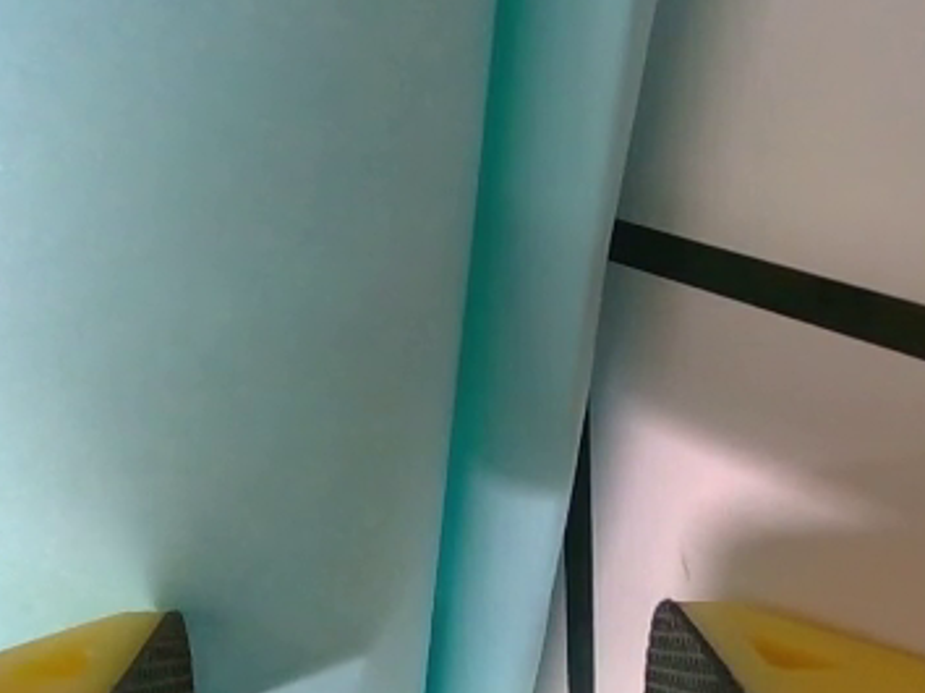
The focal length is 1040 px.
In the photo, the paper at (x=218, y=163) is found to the left of the gripper.
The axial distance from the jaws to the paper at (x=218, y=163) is 0.4 in.
